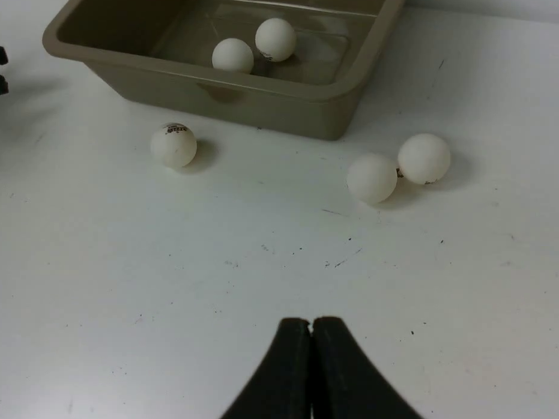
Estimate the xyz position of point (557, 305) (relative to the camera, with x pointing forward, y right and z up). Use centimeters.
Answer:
(36.9, 19.0, -6.6)

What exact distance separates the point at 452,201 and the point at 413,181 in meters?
0.034

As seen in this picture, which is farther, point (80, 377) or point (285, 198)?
point (285, 198)

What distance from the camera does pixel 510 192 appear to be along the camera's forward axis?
42.3 centimetres

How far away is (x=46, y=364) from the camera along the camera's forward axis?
0.426 m

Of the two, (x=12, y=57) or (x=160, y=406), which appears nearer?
(x=160, y=406)

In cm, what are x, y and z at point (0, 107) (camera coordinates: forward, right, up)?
(61.2, -30.7, 11.3)

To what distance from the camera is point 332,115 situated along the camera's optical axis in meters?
0.433

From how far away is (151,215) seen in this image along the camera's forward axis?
48.4 cm

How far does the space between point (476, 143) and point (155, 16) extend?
1.184 feet

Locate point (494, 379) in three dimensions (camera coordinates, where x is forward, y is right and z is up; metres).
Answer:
(0.352, 0.140, -0.111)

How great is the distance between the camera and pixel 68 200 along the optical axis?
1.684ft

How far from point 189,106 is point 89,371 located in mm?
252

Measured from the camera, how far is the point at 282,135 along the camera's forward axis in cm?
50.3

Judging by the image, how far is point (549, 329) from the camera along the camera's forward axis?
0.362 metres

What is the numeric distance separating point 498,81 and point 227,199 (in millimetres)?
264

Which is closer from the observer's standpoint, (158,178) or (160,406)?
(160,406)

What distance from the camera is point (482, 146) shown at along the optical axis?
45.2 cm

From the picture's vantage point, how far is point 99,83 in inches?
23.55

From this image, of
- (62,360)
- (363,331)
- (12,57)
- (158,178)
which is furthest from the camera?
(12,57)

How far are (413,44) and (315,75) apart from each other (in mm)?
102

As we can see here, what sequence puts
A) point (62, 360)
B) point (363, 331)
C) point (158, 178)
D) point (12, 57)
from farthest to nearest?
point (12, 57), point (158, 178), point (62, 360), point (363, 331)

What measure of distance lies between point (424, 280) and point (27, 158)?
1.336 ft
